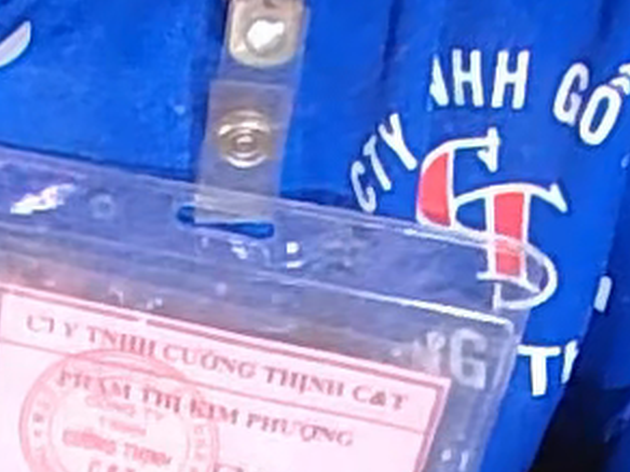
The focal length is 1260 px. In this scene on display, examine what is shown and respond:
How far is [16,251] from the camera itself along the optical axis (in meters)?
0.210

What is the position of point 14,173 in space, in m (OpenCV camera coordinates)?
(-0.049, -0.010, 0.203)

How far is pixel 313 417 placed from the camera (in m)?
0.221

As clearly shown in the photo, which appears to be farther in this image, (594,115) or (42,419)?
(42,419)

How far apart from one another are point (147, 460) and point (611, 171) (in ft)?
0.311

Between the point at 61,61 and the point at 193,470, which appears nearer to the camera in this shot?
the point at 61,61

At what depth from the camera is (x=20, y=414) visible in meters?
0.223

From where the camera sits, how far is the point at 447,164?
21.4cm

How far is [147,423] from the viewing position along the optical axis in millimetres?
223

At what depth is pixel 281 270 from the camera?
0.209 metres

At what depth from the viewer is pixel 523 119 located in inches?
8.15

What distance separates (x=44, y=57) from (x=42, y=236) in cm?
3.0

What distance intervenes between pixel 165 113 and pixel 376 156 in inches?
1.40

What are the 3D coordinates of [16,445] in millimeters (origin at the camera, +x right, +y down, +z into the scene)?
(-55, 38, 225)

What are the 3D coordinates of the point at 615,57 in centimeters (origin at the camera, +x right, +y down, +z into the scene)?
(4.5, -2.7, 19.6)

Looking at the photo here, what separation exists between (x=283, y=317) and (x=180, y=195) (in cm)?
2.8

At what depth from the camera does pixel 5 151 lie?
202 millimetres

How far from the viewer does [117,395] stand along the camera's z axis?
8.70 inches

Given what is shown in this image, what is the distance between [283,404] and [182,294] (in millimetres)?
27
